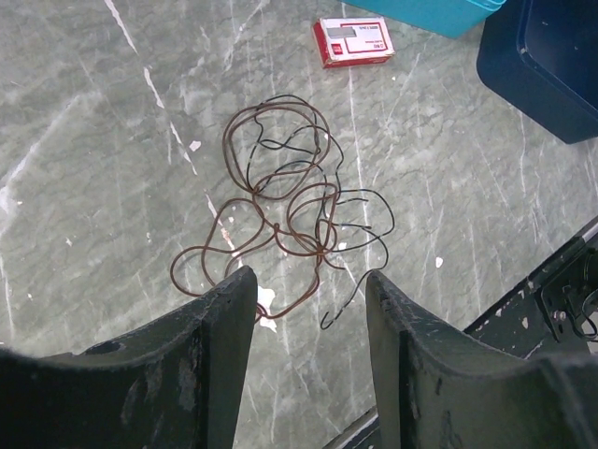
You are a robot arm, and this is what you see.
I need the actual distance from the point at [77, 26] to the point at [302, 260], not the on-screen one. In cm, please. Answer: The distance from the point at [77, 26] to the point at [302, 260] is 22.7 centimeters.
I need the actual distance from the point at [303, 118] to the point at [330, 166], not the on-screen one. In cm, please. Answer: The distance from the point at [303, 118] to the point at [330, 166] is 4.6 centimeters.
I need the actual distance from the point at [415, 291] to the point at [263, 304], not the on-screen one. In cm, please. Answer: The distance from the point at [415, 291] to the point at [263, 304] is 14.6 centimeters.
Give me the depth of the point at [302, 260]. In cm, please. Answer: The point at [302, 260] appears at a camera distance of 32.6 centimeters.
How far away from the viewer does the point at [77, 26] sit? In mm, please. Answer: Measured from the camera, the point at [77, 26] is 281 millimeters away.
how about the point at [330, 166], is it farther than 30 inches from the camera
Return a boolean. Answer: False
